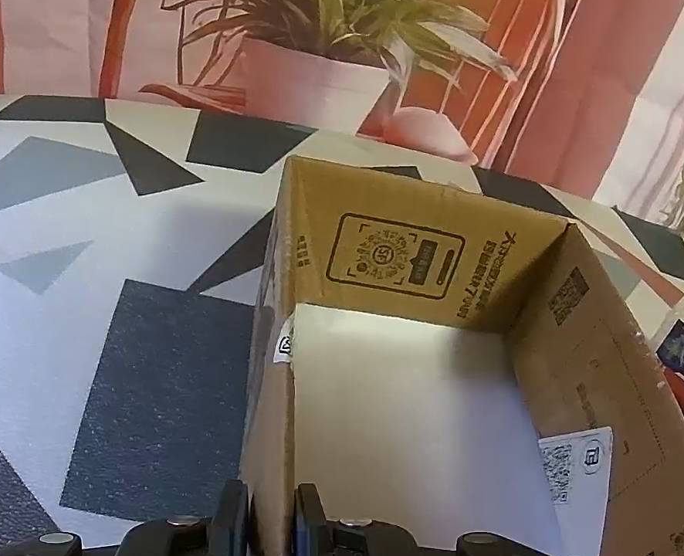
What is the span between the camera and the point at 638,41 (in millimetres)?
479

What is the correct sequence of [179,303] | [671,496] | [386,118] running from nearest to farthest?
[671,496] → [179,303] → [386,118]

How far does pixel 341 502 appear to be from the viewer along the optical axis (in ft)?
0.725

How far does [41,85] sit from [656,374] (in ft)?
1.856

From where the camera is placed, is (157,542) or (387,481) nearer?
(157,542)

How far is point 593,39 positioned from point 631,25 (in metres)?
0.044

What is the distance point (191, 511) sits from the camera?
0.704 feet

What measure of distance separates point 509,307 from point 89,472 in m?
0.228

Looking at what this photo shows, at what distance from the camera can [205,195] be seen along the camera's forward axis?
1.314 ft

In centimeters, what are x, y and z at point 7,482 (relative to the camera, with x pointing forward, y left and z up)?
(19.9, 13.8, -8.2)

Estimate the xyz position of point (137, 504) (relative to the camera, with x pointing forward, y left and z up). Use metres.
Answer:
(0.210, 0.082, -0.091)

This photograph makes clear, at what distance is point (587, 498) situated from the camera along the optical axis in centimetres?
21.3

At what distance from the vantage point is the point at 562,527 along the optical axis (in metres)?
0.222

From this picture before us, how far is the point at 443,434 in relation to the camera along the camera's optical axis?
0.261m

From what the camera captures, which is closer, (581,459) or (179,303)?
(581,459)

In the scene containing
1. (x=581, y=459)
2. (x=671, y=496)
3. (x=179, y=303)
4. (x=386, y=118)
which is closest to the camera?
(x=671, y=496)

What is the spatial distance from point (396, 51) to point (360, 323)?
30.9 centimetres

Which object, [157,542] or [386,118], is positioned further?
[386,118]

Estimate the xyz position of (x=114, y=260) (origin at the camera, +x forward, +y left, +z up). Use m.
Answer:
(0.323, 0.133, 0.012)

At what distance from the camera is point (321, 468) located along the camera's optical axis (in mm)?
233

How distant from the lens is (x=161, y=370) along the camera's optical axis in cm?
26.9

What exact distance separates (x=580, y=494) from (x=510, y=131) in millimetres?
416

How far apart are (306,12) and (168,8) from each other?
0.124m
